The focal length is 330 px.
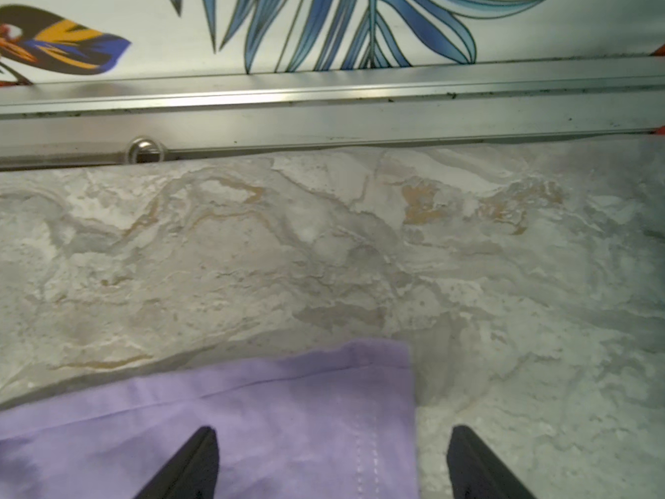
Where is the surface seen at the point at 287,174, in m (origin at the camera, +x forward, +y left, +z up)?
(0.153, 0.020, 0.032)

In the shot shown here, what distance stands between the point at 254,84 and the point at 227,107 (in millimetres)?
19

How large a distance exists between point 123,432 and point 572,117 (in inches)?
9.41

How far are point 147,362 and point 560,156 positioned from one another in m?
0.198

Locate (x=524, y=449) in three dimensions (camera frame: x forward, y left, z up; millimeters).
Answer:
(126, -74, -72)

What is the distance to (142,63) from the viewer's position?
17.3 cm

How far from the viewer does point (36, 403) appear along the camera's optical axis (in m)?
0.133

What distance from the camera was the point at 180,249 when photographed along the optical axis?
0.146 metres

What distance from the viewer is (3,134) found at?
6.44 inches

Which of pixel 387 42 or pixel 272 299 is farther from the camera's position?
pixel 387 42

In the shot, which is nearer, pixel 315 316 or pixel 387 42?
pixel 315 316

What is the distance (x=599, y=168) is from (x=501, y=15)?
8.0 centimetres

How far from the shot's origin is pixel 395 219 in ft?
0.482

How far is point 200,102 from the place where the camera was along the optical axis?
0.168 metres

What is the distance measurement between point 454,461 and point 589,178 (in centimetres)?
13.1

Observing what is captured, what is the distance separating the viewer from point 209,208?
0.150 metres

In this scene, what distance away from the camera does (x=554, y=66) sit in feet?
0.580

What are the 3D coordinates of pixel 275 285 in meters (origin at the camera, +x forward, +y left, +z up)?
(0.142, 0.024, -0.014)

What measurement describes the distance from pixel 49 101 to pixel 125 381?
13.6 cm

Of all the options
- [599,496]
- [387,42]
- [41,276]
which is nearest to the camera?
[599,496]

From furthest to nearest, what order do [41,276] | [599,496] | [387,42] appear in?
[387,42] → [41,276] → [599,496]

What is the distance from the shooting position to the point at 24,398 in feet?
0.439

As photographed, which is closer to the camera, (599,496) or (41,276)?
(599,496)
